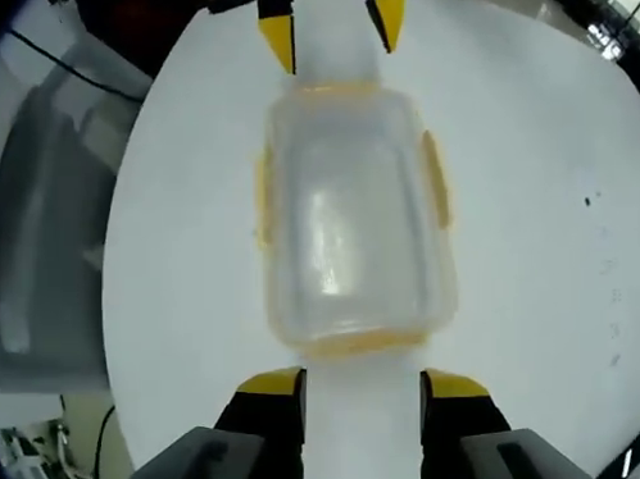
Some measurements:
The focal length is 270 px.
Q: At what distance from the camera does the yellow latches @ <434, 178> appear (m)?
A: Depth: 0.229 m.
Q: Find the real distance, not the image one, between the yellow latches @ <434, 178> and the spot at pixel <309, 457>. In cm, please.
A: They're about 27.5 cm apart.
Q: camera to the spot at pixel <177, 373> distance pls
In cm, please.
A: I'd estimate 20.6 cm.
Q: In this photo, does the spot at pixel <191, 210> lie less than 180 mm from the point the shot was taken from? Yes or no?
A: No.
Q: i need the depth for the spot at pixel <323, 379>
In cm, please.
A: Approximately 19.5 cm.
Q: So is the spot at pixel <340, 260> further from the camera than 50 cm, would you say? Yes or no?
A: No.
